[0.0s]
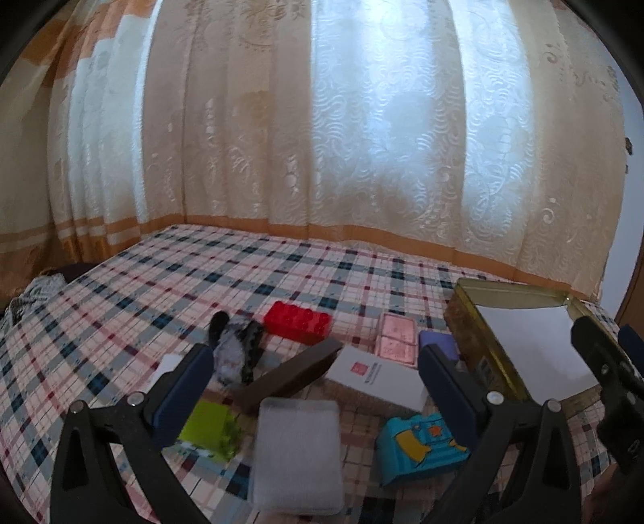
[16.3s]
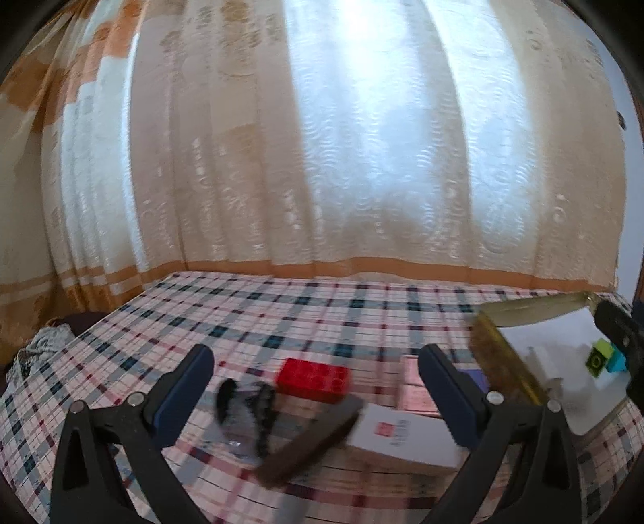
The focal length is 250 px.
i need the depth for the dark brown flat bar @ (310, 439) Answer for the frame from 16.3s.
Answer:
141mm
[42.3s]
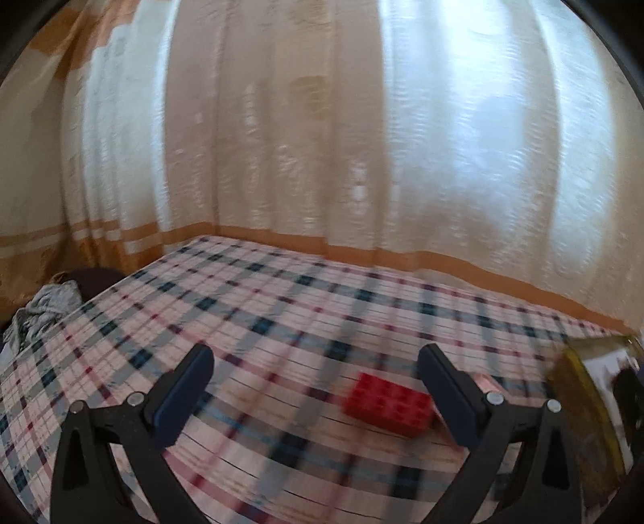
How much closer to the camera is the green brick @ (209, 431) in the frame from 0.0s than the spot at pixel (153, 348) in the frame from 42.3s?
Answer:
88mm
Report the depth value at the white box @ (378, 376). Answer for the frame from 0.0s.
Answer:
171mm
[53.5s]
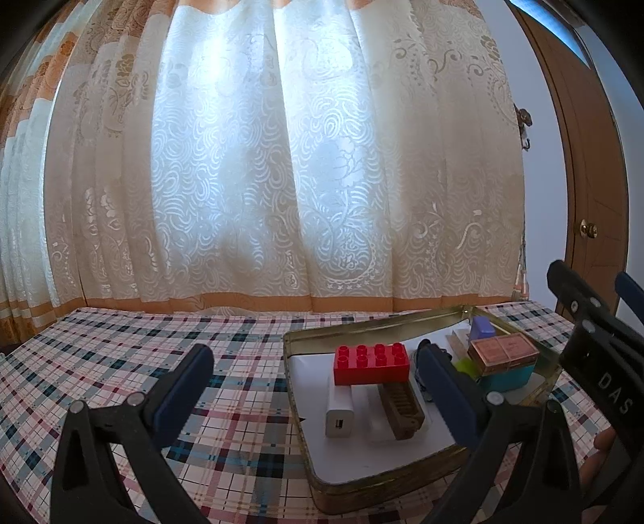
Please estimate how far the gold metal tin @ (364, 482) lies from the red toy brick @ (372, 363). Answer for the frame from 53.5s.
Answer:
103mm
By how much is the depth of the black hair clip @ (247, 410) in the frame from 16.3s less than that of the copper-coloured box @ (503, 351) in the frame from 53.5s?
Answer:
24mm
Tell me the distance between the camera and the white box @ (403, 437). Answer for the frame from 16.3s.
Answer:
132mm
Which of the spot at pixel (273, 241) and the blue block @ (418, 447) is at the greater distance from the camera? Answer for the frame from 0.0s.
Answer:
The spot at pixel (273, 241)
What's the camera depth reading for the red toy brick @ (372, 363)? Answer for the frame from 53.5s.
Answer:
191mm
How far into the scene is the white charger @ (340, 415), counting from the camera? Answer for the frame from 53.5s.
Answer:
167mm
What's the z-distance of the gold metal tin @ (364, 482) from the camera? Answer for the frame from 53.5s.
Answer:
98mm
